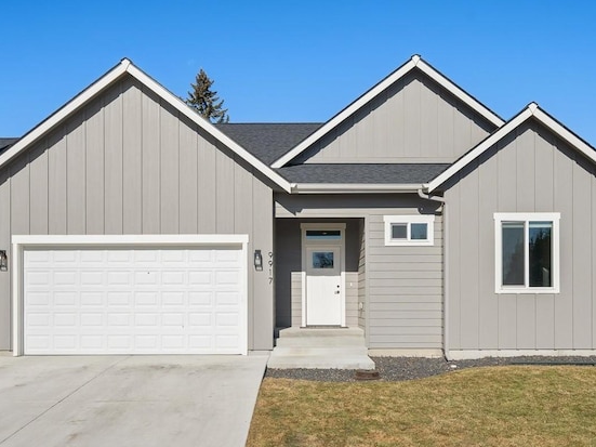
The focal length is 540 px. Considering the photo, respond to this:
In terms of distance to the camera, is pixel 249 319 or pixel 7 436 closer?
pixel 7 436

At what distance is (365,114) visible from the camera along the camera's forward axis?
507 inches

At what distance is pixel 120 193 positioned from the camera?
1115 cm

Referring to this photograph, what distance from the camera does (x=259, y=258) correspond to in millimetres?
11110

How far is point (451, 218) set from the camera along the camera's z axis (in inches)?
428

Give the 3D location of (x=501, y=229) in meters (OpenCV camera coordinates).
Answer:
(4.04, 0.13, 10.75)

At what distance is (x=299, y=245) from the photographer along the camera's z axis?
13.0 m

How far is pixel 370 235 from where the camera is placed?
11.3 meters

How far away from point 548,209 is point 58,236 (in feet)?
32.4

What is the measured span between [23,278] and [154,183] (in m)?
3.33

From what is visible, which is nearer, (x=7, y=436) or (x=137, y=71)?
(x=7, y=436)

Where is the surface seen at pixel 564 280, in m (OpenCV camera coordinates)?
(5.29, 1.14, 10.71)

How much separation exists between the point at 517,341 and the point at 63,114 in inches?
398

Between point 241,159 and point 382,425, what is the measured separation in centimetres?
627

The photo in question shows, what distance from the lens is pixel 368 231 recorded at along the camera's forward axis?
11351mm

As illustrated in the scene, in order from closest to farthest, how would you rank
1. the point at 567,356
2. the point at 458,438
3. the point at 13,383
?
1. the point at 458,438
2. the point at 13,383
3. the point at 567,356

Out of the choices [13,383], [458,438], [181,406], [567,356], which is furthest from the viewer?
[567,356]

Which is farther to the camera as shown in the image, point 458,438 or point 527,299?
point 527,299

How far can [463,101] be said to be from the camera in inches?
505

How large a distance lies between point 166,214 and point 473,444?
7.43m

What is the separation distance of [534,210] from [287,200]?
16.4 ft

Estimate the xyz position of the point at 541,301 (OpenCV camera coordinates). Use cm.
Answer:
(483, 154, 1068)

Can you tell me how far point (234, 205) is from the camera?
1115 centimetres
